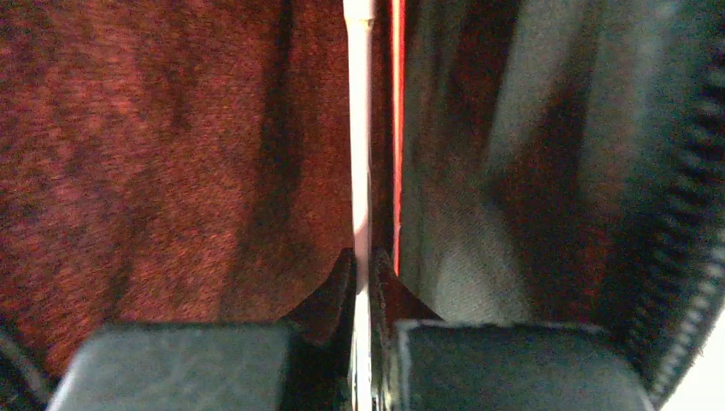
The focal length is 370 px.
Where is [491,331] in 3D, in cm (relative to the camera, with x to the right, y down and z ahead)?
(1.1, 1.1, 3.4)

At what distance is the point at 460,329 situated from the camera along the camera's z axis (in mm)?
34

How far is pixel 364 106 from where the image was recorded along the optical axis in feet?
0.351

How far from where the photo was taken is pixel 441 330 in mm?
34

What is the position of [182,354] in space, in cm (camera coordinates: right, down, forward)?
(-1.6, 1.3, 3.2)

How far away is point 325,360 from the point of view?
4.6 centimetres

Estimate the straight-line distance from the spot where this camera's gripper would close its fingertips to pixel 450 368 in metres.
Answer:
0.118

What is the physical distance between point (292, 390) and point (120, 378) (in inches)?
0.58

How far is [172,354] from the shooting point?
32 mm

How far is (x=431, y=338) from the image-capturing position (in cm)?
3.3

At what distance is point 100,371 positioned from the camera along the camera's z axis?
0.104 feet

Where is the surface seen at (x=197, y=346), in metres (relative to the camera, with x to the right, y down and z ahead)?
(-0.015, 0.012, 0.033)

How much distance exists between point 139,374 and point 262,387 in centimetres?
1.1

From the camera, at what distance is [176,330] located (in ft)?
0.111

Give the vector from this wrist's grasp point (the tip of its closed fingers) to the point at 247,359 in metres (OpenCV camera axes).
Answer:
(-0.010, -0.005, -0.117)

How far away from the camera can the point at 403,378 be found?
0.109 ft

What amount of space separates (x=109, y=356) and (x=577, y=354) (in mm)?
41

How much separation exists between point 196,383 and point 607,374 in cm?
3.5
